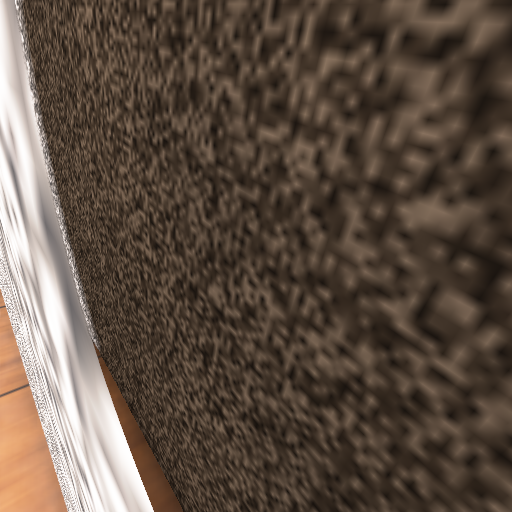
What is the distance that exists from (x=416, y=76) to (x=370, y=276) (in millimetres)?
65

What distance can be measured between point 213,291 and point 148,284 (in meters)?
0.11

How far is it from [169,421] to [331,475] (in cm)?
22.5

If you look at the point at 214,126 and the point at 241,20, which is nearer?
the point at 241,20

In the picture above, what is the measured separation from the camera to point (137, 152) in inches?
9.60

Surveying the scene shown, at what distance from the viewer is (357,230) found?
0.381 ft

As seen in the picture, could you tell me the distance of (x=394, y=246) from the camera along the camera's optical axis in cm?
10.7

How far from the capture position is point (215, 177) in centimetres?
17.5

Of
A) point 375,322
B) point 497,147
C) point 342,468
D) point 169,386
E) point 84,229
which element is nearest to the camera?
point 497,147

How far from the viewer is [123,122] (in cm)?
25.1

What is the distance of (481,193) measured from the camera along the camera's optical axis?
0.09 metres

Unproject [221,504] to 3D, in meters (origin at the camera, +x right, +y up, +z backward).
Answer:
(-0.030, -0.216, -0.274)

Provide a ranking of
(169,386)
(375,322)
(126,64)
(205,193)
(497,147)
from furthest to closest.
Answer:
(169,386)
(126,64)
(205,193)
(375,322)
(497,147)

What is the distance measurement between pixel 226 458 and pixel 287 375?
0.13 metres

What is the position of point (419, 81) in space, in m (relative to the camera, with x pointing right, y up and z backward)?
(0.047, 0.050, -0.091)

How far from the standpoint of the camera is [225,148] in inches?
6.41

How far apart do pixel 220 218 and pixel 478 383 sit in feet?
0.45

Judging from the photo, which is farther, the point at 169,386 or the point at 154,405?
the point at 154,405

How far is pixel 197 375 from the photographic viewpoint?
9.91 inches

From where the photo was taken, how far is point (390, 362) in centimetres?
11.8

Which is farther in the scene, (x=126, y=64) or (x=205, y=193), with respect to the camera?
(x=126, y=64)

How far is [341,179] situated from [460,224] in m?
0.04

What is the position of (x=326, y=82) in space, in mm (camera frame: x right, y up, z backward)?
(25, 62, -112)
